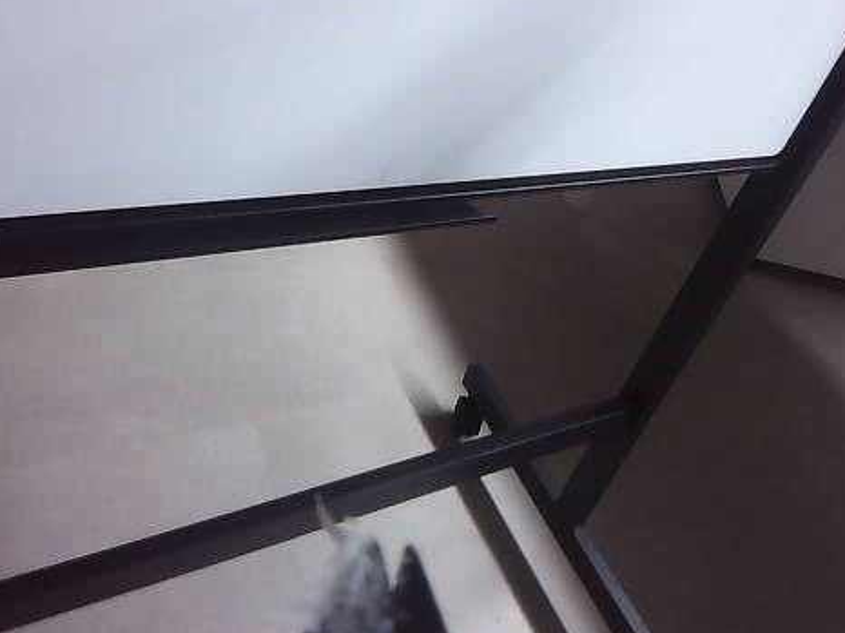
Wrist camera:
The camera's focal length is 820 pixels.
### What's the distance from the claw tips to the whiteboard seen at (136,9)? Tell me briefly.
33.5 cm, roughly.

